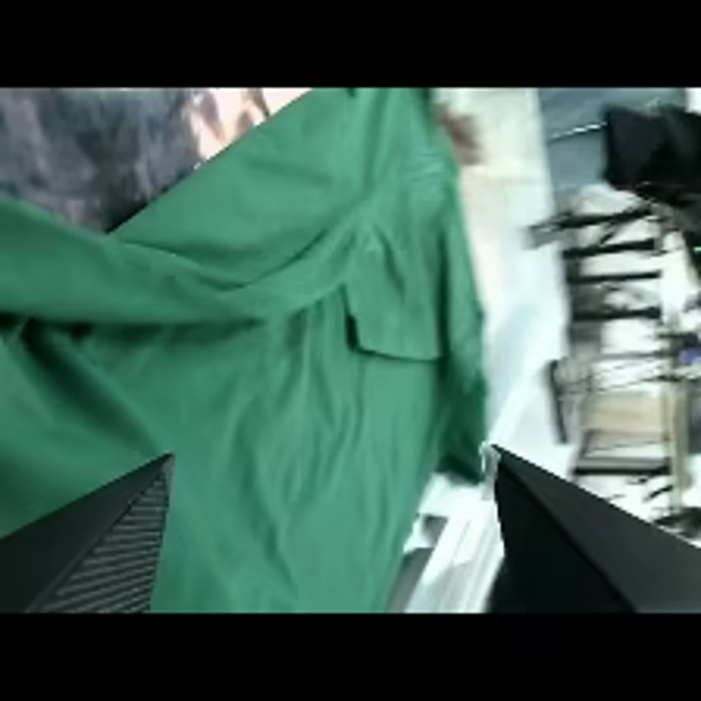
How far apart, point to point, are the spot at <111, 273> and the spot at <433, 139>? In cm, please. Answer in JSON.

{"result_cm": 44.7}

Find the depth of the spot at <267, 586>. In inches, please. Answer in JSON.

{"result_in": 17.8}

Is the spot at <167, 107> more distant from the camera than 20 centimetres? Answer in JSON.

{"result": true}

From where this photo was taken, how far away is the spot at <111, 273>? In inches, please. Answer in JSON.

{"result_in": 13.8}

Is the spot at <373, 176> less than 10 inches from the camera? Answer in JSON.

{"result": false}

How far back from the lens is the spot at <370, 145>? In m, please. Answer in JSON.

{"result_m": 0.601}

